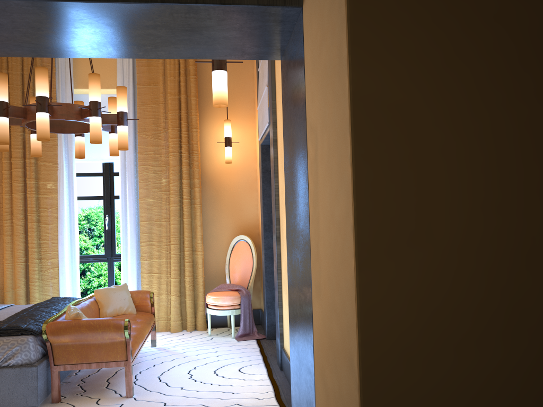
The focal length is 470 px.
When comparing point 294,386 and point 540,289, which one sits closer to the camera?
point 540,289

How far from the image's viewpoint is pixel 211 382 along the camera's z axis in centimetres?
382

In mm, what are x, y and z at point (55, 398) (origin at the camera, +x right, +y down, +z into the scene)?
(-1598, 1372, 3478)

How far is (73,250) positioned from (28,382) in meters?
2.54

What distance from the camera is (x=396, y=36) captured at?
123 cm

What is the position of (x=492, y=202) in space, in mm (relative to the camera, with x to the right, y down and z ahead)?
(590, -30, 1256)

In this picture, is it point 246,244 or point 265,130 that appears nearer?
point 265,130

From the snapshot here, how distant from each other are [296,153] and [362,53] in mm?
787

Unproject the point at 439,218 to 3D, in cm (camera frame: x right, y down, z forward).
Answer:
(44, 1, 124)

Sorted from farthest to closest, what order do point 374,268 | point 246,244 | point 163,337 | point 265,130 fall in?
point 246,244
point 163,337
point 265,130
point 374,268

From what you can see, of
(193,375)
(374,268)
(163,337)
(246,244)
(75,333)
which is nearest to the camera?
(374,268)

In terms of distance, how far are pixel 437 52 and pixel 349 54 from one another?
0.24m

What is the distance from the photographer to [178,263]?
566cm

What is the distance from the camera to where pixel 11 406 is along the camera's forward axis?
329 centimetres

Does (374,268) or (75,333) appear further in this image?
(75,333)

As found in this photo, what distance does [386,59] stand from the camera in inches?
48.3

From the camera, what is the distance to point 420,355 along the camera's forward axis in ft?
4.01

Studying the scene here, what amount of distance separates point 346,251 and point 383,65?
1.65 feet

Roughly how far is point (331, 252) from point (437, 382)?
464 mm

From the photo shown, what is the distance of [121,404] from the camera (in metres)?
3.41

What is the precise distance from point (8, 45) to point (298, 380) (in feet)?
6.38

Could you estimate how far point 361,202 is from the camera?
1212 mm

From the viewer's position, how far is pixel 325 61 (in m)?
1.45
